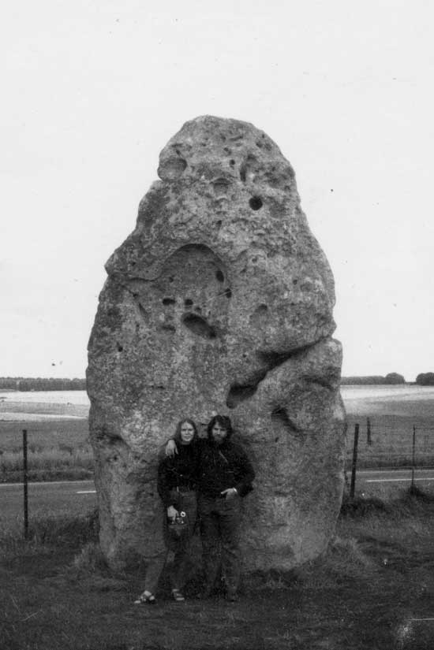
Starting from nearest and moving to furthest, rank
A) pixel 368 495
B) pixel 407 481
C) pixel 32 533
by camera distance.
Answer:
1. pixel 32 533
2. pixel 368 495
3. pixel 407 481

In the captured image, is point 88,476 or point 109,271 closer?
point 109,271

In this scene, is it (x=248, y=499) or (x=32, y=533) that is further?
(x=32, y=533)

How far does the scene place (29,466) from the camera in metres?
24.8

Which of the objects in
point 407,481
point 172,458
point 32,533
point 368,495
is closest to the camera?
point 172,458

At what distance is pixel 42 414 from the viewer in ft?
198

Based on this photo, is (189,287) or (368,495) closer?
(189,287)

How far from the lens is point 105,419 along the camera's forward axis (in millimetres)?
10961

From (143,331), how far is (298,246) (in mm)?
2183

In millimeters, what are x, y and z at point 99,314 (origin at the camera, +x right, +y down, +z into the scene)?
(-1483, -129, 11227)

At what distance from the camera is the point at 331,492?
1131 centimetres

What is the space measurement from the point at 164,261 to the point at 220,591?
13.0 feet

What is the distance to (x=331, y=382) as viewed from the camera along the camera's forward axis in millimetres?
11102

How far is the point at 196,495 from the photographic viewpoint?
389 inches

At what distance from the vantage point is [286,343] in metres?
10.7

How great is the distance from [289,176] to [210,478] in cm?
399

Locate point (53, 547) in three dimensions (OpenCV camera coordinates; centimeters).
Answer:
(-226, 308, 1234)

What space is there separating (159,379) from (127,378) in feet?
1.27

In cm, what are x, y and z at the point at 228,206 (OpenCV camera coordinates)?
(14, -144, 1088)

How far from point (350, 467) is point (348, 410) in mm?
34384

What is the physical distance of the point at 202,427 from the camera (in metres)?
10.8

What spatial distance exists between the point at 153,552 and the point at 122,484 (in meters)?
1.27

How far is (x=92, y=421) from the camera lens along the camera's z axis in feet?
36.7
